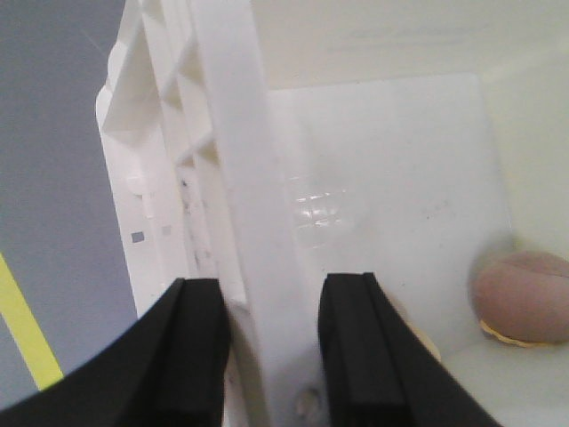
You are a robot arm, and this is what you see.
Estimate how far from the lens the point at (359, 143) is.
Answer:
~38.5 cm
Need depth of the point at (410, 113) from the camera.
Answer:
~40.6 cm
I'd like to know which is nearer the camera: the point at (441, 389) or the point at (210, 24).
Answer:
the point at (441, 389)
